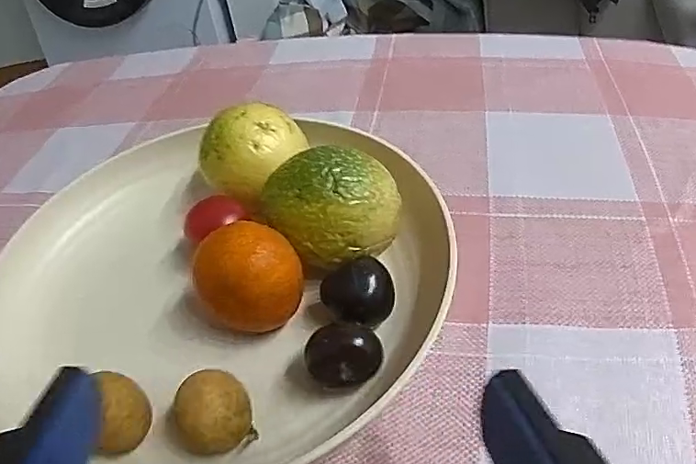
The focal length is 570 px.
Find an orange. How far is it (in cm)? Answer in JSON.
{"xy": [246, 266], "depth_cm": 18.6}
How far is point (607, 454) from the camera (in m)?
0.143
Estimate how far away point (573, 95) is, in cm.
29.4
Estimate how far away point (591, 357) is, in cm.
17.0
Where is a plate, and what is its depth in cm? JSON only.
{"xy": [93, 288], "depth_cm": 24.4}
